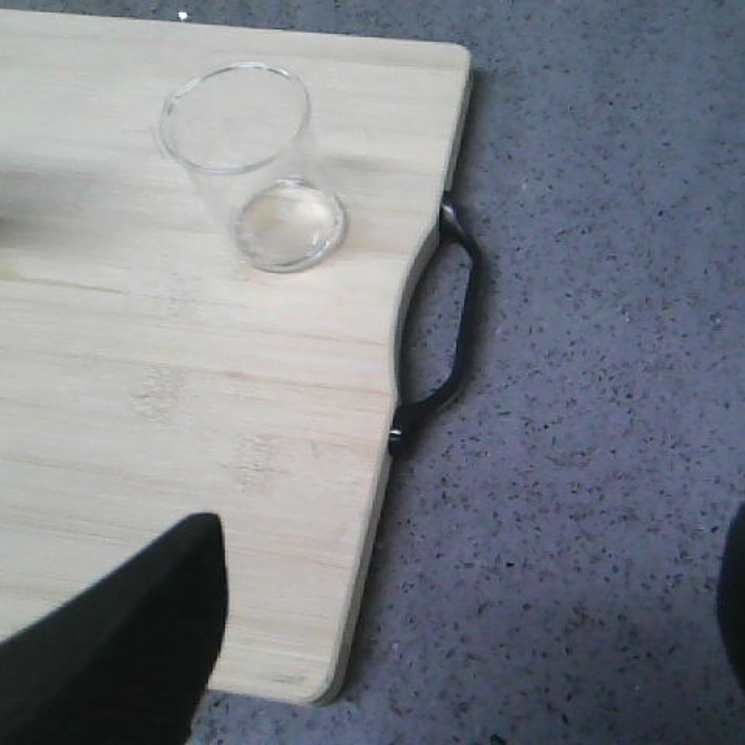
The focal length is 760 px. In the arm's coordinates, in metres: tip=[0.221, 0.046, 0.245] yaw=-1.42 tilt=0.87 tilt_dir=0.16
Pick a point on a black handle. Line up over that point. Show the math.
Black handle: pixel (410, 415)
Spot straight below the gripper: (499, 676)
Offset right in the image ≈ -0.028 m
Offset up in the image ≈ 0.084 m
Image right, in the arm's axes = (cos(yaw), sin(yaw)) = (cos(-1.42), sin(-1.42)) = (0.150, -0.989)
Image up, in the arm's axes = (-sin(yaw), cos(yaw)) = (0.989, 0.150)
Move = offset right × image right + offset up × image up = -0.028 × (0.150, -0.989) + 0.084 × (0.989, 0.150) = (0.079, 0.040) m
Goal = tip + move = (0.221, 0.046) + (0.079, 0.040) = (0.300, 0.086) m
Length of the move = √(0.079² + 0.040²) = 0.089 m
Lined up before the move (within 0.02 m)? 0.089 ≥ 0.02, so no
